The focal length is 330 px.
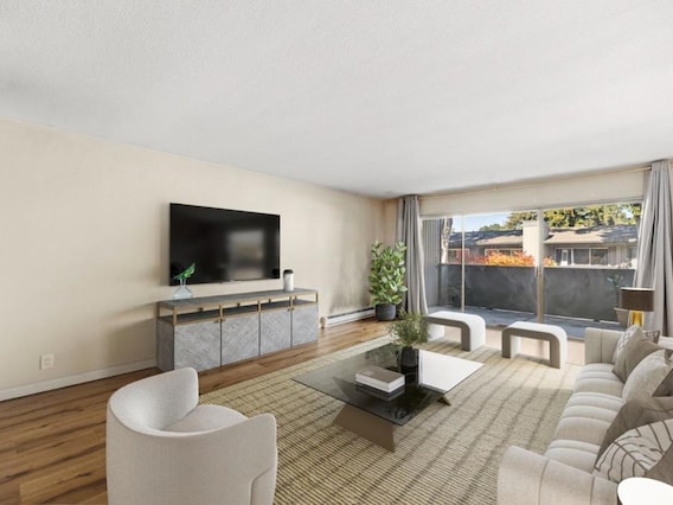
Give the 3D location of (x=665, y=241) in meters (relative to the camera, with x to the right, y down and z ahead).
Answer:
(4.01, -0.14, 4.04)

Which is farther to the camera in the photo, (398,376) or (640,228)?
(640,228)

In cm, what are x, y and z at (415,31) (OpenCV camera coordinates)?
(42, -117, 174)

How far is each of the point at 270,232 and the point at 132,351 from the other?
2266 millimetres

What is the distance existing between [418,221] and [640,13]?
491 centimetres

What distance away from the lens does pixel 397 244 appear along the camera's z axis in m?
6.47

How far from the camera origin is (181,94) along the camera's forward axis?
95.0 inches

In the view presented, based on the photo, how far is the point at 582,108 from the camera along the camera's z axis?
262 cm

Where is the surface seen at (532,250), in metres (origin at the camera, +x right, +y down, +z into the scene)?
(3.16, -0.03, 5.33)

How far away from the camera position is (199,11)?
62.7 inches

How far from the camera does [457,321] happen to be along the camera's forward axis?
14.5ft

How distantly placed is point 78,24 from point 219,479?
7.54 ft

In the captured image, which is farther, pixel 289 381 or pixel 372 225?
pixel 372 225

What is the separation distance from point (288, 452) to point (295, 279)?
330cm

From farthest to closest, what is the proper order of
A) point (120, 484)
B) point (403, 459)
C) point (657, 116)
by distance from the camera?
1. point (657, 116)
2. point (403, 459)
3. point (120, 484)

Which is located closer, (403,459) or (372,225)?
(403,459)

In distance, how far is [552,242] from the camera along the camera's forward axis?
5129 millimetres

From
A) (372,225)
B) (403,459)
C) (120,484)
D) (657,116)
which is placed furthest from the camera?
(372,225)

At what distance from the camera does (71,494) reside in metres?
1.77

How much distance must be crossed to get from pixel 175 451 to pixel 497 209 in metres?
5.69

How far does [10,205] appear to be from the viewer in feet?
9.44

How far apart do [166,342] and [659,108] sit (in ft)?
16.2

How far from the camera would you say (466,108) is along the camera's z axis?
2.64m
